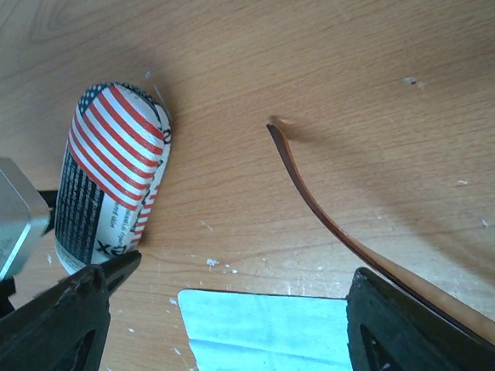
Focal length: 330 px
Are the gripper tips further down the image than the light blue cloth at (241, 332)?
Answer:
No.
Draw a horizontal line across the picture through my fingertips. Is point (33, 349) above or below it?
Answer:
Below.
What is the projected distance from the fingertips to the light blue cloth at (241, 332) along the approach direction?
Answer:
73 mm.
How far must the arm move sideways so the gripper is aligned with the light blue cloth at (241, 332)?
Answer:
10 mm right.
